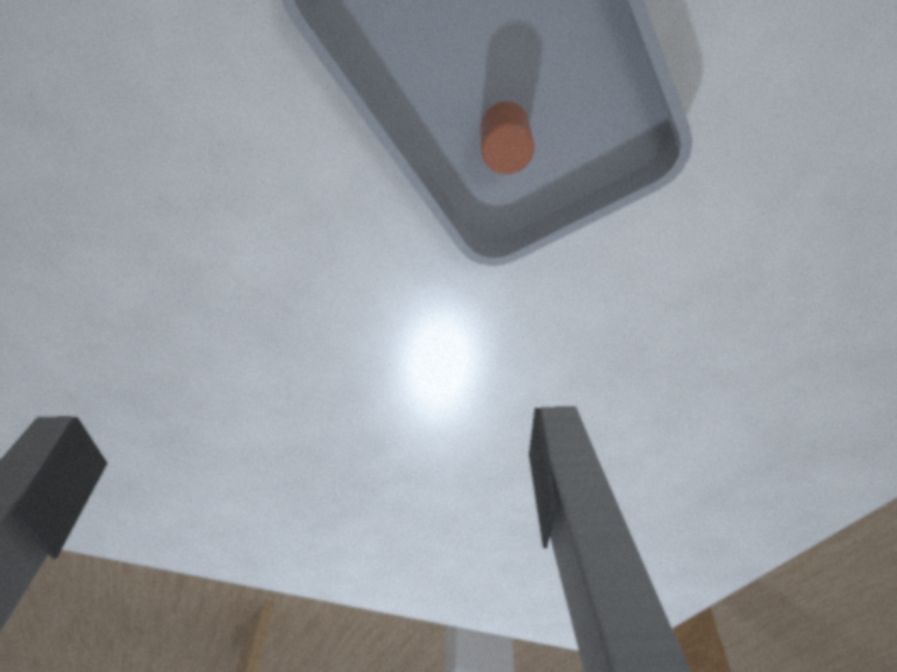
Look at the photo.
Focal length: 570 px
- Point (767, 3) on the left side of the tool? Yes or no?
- No
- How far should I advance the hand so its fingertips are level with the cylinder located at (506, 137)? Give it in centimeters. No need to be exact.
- Still 18 centimetres.
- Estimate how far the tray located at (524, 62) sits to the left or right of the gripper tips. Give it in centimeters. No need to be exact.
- That's 8 centimetres right.
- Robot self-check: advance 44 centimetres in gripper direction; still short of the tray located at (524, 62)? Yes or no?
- No
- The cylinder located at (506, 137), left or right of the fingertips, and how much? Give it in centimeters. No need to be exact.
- That's 6 centimetres right.
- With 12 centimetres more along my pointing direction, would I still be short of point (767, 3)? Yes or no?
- Yes
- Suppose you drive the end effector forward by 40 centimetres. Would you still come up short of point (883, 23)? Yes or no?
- No
